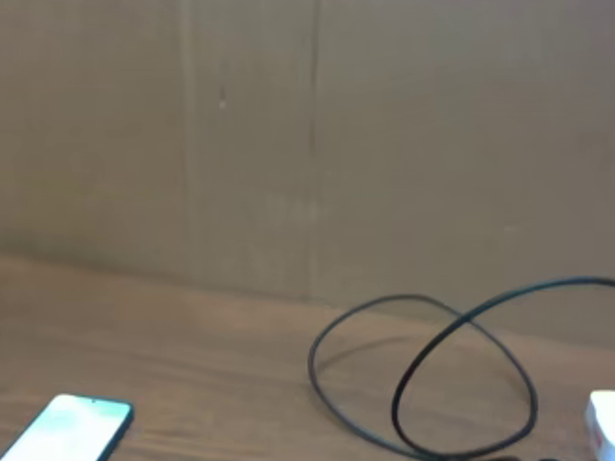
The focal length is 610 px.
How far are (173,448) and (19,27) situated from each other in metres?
0.521

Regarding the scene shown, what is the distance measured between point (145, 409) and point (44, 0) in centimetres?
47.1

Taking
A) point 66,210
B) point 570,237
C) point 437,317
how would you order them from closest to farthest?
1. point 570,237
2. point 437,317
3. point 66,210

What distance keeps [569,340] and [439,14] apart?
0.344 metres

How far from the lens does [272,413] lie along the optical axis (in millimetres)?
505

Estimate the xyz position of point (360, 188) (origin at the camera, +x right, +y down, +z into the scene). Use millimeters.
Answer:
(52, -42, 644)

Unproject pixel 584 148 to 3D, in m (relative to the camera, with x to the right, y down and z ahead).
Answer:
(0.244, -0.071, 0.582)

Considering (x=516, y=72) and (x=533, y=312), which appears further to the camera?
(x=533, y=312)

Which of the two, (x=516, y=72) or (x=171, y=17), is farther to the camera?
(x=171, y=17)

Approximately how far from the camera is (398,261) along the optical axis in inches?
26.02

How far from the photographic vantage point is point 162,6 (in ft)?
2.068

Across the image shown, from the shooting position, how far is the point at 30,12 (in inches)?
26.53

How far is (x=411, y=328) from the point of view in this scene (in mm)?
650

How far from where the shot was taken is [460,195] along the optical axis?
24.51 inches

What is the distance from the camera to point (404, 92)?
60.2 centimetres

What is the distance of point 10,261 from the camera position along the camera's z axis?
2.547 feet

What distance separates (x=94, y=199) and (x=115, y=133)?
93mm

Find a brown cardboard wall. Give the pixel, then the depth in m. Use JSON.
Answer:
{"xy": [254, 100], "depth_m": 0.640}
